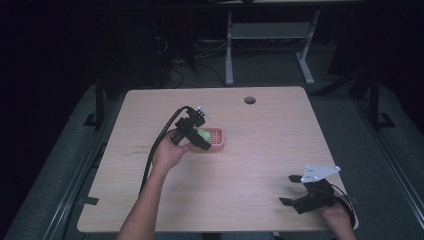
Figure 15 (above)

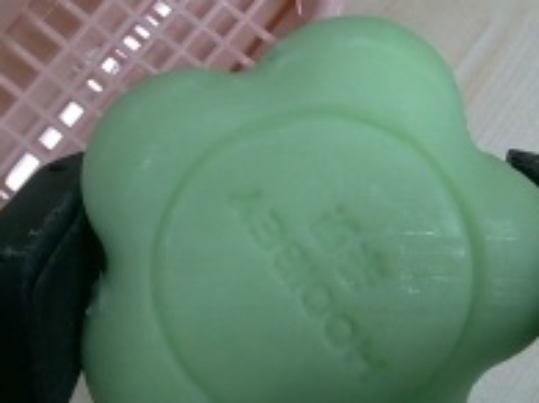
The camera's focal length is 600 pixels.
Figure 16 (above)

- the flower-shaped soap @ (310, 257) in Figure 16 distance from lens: 2.8in
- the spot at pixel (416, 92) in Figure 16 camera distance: 2.9in
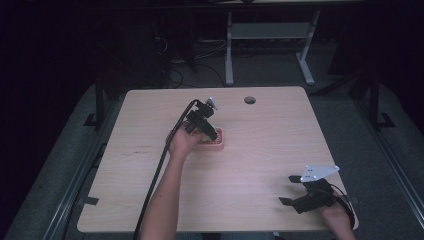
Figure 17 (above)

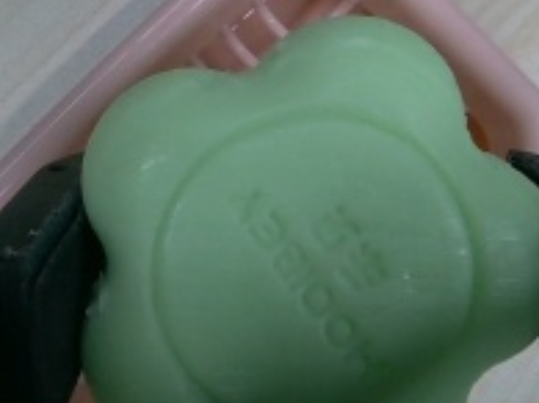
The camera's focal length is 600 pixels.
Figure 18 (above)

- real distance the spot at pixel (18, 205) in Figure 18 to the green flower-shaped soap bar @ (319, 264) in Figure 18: 1.5in
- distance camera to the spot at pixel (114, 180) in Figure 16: 2.9in
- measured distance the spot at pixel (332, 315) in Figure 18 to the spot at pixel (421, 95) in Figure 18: 1.1in
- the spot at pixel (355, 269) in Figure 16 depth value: 2.8in
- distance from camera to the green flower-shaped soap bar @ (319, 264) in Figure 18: 2.8in
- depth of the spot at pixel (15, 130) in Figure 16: 6.8in
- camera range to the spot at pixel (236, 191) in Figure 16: 2.8in
